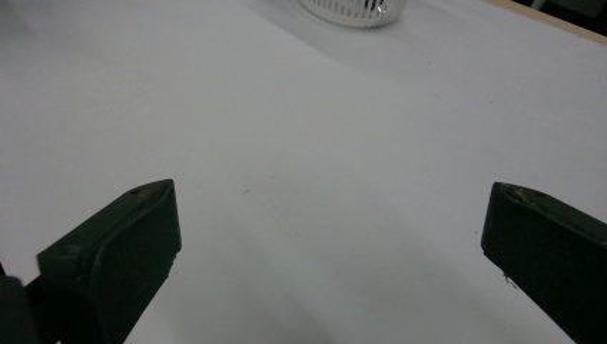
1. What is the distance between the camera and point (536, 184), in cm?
About 21.0 centimetres from the camera.
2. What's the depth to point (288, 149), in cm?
21.5 centimetres, roughly.
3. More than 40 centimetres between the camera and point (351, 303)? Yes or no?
No.
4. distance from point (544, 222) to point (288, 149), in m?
Around 0.161 metres.
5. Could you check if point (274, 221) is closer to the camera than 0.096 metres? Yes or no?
No.
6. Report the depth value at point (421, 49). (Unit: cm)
30.2 centimetres from the camera.
